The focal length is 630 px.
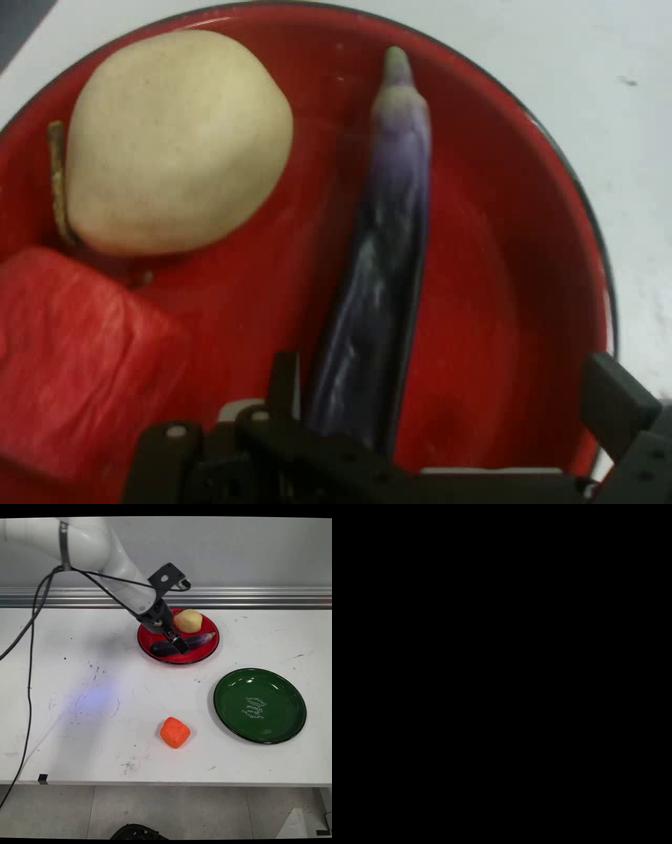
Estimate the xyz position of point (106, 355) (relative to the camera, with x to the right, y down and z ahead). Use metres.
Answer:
(-0.070, 0.032, 0.194)

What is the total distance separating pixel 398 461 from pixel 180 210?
0.124m

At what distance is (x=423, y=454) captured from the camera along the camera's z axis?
0.243 meters

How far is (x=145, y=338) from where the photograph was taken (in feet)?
0.656

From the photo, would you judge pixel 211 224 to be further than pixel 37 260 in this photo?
Yes

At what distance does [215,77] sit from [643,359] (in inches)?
7.74

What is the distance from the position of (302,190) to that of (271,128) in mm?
44

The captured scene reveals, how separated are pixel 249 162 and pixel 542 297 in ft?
0.403

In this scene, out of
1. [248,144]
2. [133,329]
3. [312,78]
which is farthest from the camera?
[312,78]

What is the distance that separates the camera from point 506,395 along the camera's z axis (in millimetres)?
246

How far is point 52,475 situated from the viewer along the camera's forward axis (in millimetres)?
188

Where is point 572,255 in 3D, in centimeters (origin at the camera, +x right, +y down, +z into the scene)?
(8.7, 0.2, 23.4)

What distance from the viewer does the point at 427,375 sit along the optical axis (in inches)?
9.85

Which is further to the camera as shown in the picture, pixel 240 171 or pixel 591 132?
pixel 591 132

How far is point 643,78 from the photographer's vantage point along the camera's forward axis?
28.7 centimetres

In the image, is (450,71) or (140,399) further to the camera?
(450,71)

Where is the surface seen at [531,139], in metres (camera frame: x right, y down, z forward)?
(0.074, -0.042, 0.241)

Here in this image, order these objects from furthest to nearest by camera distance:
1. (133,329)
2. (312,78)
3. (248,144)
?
(312,78) → (248,144) → (133,329)

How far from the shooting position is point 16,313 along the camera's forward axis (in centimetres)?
19.4

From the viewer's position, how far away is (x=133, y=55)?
0.720 ft

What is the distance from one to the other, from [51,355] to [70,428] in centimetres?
2.2

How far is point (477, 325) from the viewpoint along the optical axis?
0.839ft

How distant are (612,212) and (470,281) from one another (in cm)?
6.9
